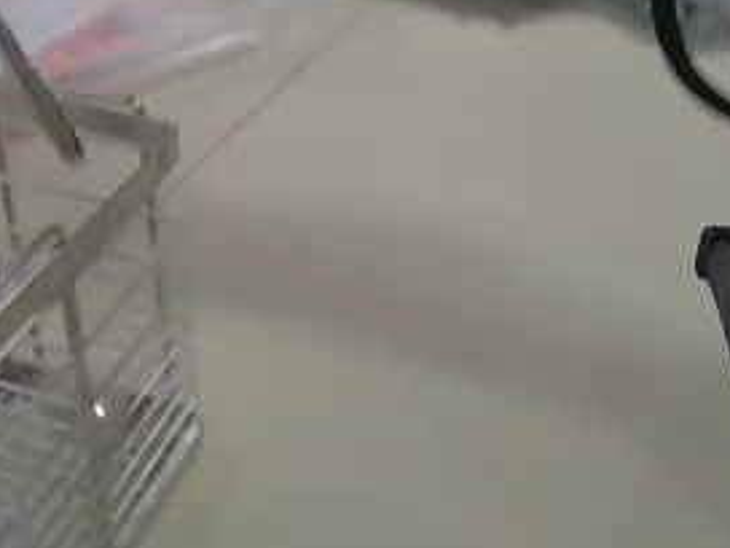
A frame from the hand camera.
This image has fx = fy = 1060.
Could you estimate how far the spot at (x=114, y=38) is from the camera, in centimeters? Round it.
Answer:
61
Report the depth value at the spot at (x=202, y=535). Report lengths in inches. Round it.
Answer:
14
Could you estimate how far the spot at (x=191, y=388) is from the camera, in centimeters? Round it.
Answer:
36
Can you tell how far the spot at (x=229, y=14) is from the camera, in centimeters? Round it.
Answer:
66
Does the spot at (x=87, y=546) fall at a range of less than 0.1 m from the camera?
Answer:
No.
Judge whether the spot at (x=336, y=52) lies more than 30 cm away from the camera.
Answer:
Yes.
